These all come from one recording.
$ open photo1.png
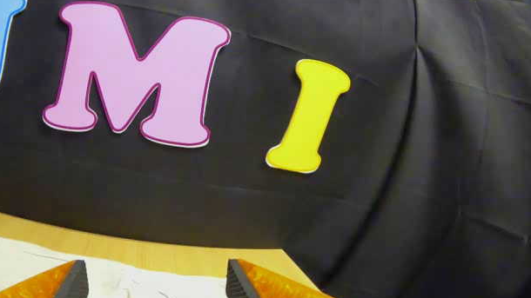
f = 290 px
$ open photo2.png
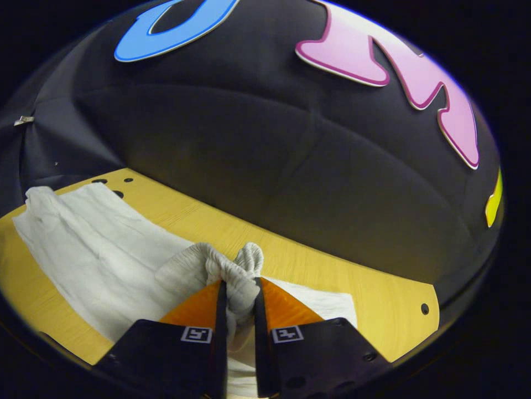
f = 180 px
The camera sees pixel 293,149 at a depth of 9.8 in.
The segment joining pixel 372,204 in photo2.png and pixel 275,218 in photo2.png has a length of 7.1 in.
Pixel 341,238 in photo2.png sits 12.5 in from the camera.
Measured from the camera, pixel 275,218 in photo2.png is 12.9 in away.
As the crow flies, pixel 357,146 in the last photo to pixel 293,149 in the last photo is 3.9 in.
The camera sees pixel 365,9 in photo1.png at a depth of 28.2 in.
